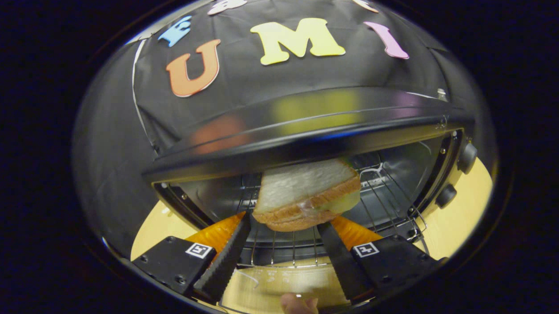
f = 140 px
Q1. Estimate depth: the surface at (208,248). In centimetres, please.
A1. 6.5 centimetres

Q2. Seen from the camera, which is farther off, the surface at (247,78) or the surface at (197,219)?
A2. the surface at (247,78)

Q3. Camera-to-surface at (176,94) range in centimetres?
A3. 48.0 centimetres

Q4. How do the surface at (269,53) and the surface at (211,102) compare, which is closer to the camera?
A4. the surface at (269,53)

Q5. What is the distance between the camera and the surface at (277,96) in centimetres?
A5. 51.3 centimetres

